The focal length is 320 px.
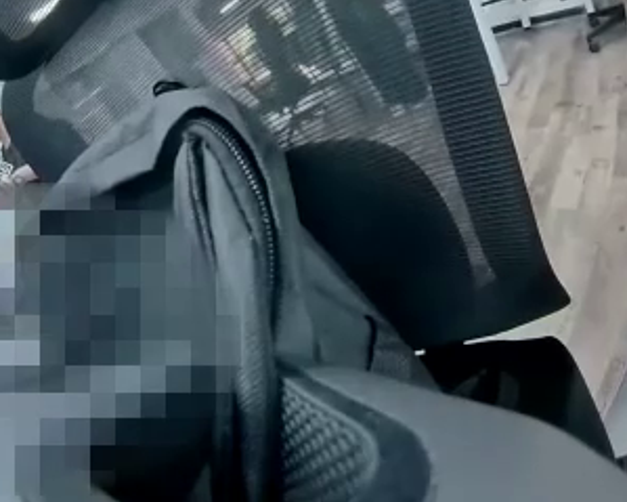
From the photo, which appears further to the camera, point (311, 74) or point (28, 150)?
point (28, 150)

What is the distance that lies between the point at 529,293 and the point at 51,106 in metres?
0.542

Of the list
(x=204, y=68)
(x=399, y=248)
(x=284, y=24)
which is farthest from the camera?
(x=399, y=248)

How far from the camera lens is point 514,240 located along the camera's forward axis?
249 mm

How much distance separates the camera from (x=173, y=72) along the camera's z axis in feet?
0.756

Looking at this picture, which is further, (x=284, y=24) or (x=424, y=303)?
(x=424, y=303)

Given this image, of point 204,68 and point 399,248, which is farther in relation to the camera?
point 399,248

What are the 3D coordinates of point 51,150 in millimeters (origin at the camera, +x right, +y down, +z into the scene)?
(-322, -118, 296)

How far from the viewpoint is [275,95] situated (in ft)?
0.748

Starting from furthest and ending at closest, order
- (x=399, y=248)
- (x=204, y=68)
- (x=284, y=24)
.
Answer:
(x=399, y=248) → (x=204, y=68) → (x=284, y=24)

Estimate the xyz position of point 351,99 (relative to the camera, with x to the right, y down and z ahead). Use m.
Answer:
(0.031, -0.109, 0.218)

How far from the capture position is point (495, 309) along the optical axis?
30.4 centimetres

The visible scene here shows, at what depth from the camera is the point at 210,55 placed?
0.218 m

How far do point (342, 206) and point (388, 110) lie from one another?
0.289 feet

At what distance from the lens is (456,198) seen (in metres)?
0.242

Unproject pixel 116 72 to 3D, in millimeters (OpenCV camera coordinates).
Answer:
(-187, -171, 237)

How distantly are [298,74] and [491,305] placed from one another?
27.2 centimetres

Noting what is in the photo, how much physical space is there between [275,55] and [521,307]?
0.317 metres

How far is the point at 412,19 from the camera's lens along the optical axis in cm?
17.6

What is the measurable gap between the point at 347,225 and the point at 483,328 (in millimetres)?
184

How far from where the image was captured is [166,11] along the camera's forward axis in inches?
7.92

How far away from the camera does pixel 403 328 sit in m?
0.338

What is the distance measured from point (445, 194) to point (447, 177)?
14 mm
